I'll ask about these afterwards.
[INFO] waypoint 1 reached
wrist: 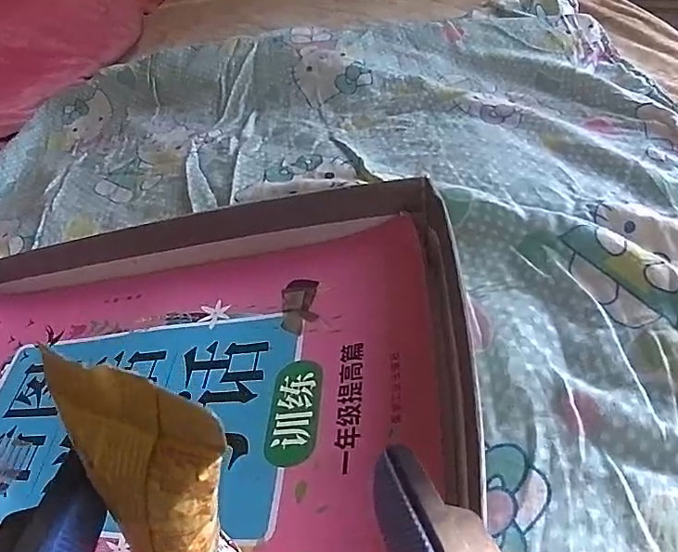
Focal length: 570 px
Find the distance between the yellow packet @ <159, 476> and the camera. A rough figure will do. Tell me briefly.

Depth: 85 millimetres.

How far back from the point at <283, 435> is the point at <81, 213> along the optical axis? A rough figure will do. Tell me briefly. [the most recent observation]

By about 204 millimetres.

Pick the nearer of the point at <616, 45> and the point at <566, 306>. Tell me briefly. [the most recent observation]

The point at <566, 306> is nearer.

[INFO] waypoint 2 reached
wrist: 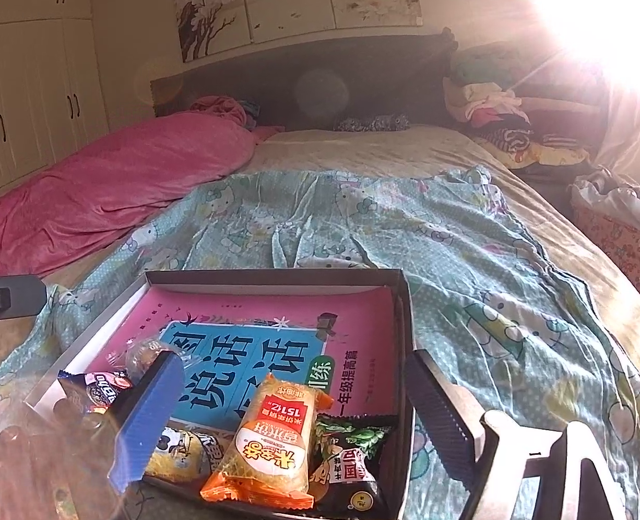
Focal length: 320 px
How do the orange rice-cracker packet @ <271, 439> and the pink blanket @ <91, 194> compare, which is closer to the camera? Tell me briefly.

The orange rice-cracker packet.

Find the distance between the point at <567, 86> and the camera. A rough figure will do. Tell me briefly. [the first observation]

About 430 millimetres.

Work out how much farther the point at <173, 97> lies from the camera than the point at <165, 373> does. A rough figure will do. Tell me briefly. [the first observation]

I'd say 309 millimetres.

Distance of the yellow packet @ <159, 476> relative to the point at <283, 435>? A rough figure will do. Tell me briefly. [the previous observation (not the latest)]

Roughly 124 millimetres in a straight line.

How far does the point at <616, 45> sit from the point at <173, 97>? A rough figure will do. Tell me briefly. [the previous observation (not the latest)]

They're about 457 millimetres apart.

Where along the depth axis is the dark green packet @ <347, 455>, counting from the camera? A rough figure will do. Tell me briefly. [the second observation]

142 millimetres, roughly.

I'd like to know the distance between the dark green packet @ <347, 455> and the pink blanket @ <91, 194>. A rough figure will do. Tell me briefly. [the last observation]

That's roughly 735 millimetres.

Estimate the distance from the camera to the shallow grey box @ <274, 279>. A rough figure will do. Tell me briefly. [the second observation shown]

Roughly 327 millimetres from the viewpoint.

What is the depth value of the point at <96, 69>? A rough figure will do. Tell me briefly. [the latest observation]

It's 2027 millimetres away.

